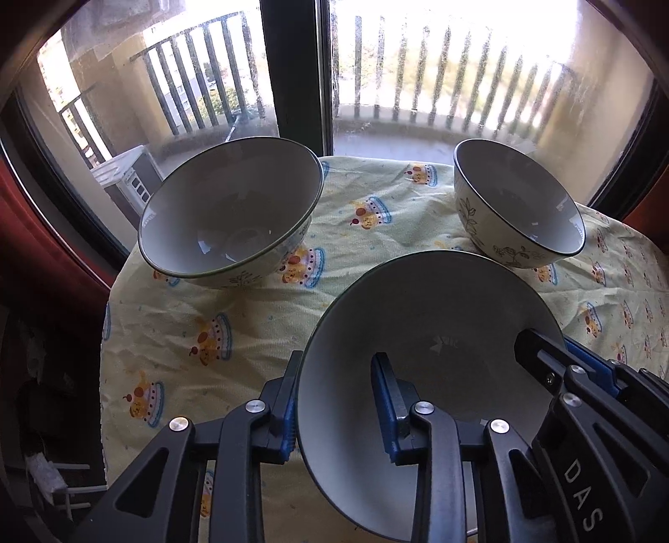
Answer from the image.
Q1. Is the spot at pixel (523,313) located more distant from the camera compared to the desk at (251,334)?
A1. no

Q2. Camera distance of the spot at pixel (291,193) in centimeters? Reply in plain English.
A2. The spot at pixel (291,193) sits about 16.8 centimeters away.

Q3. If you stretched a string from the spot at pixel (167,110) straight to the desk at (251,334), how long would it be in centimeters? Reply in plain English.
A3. 229.0 centimeters or so.

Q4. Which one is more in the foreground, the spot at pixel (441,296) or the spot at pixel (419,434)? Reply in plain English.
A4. The nearer one is the spot at pixel (419,434).

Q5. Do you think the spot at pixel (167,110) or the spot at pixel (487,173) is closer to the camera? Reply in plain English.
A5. The closer one is the spot at pixel (487,173).

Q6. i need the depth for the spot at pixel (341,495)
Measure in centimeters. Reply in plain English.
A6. Somewhere near 7.2 centimeters.

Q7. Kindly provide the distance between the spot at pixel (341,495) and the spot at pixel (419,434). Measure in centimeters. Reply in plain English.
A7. My estimate is 3.7 centimeters.

